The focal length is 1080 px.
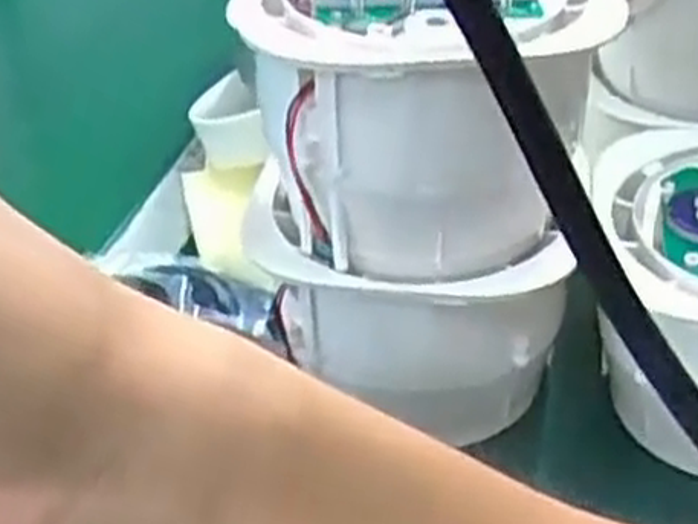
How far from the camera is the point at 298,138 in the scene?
38.5cm

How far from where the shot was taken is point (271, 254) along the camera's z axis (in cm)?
41.5

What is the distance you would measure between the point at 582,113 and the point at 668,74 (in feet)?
0.143

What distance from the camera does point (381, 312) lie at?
1.343 ft

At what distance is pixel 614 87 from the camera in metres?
0.495

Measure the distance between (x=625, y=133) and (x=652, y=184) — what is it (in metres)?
0.036

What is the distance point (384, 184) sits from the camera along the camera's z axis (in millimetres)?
381

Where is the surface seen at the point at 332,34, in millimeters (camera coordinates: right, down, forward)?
(-6, -76, 361)

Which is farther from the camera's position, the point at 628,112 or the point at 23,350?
the point at 628,112

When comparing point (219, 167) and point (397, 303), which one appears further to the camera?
point (219, 167)

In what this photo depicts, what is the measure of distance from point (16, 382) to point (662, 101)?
39.4 centimetres

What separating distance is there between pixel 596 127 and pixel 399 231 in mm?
135

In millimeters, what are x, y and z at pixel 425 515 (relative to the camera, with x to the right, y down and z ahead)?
(15, 49, 213)

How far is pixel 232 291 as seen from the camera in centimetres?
53.0

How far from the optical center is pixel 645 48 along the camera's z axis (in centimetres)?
47.2

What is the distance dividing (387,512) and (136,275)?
352 mm

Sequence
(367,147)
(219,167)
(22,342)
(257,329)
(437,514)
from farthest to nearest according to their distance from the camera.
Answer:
(219,167) > (257,329) > (367,147) > (437,514) > (22,342)

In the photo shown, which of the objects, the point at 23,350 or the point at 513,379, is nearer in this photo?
the point at 23,350

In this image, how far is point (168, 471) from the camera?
18.6 cm

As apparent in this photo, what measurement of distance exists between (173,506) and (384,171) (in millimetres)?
205

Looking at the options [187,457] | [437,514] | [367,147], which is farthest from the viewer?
[367,147]

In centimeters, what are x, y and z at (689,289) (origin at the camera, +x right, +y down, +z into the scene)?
(12.6, 1.0, 39.2)

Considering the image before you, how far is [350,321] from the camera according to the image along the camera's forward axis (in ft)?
1.365
